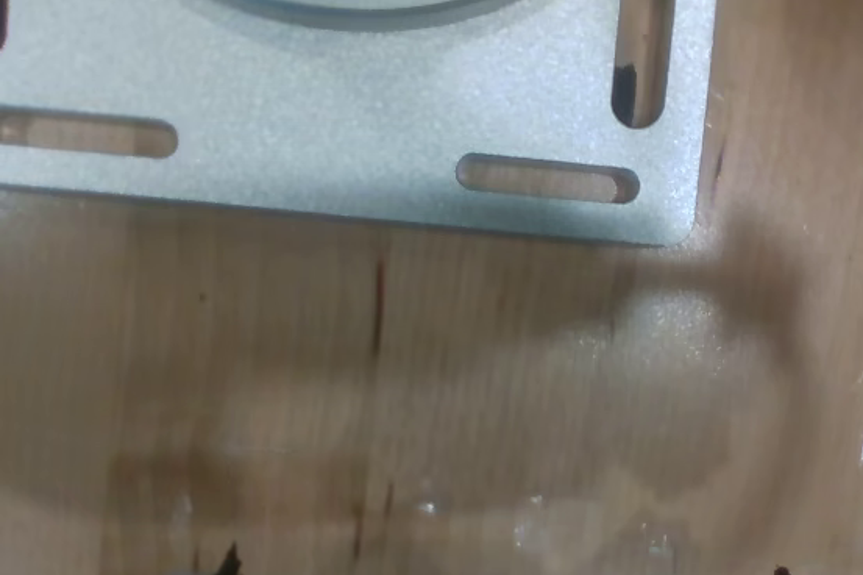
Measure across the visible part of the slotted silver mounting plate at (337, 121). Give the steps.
Physical size ≈ 10.3 cm
Edge pixels: (81, 114), (704, 114)
Size in pixels = 704 - 81 = 623 px
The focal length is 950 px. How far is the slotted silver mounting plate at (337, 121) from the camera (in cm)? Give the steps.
Distance = focal length · physical size / size in pixels = 950 · 10.3 / 623 = 15.7 cm
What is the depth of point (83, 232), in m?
0.161
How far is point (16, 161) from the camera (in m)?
0.154
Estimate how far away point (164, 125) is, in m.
0.157
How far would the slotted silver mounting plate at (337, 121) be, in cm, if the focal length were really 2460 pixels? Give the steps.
Distance = focal length · physical size / size in pixels = 2460 · 10.3 / 623 = 40.7 cm
